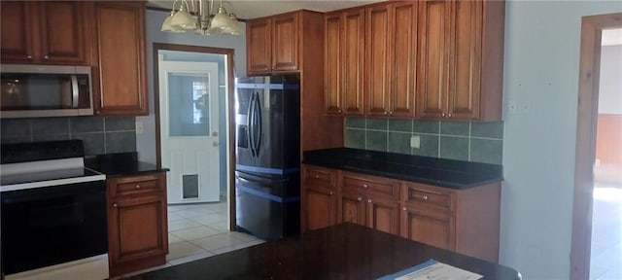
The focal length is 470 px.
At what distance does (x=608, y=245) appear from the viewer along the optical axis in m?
4.12

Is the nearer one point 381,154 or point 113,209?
point 113,209

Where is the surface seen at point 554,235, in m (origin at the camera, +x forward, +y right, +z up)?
(3.22, 1.67, -0.66)

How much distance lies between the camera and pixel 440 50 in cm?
346

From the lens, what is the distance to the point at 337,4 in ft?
13.1

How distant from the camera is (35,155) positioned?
11.5 ft

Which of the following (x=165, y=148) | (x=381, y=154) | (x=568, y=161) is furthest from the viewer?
(x=165, y=148)

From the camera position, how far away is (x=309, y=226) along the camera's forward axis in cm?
433

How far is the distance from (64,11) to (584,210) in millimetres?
3935

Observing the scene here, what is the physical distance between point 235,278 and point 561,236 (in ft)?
8.36

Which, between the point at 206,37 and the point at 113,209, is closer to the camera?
the point at 113,209

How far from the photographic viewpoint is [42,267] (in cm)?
318

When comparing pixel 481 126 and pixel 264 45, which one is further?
pixel 264 45

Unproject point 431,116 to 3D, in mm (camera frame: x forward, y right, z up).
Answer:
(3588, 915, 182)

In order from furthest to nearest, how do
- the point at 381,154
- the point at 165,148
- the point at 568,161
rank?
the point at 165,148, the point at 381,154, the point at 568,161

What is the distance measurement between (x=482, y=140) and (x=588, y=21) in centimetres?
106

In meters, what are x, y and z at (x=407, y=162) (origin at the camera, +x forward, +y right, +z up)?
(4.07, 0.84, -0.20)

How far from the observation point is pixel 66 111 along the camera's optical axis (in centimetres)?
350

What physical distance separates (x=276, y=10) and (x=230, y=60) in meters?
0.82

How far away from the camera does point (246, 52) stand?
191 inches

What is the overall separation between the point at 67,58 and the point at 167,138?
2321 millimetres

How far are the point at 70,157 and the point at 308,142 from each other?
2001mm

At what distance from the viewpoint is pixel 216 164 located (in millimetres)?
6066
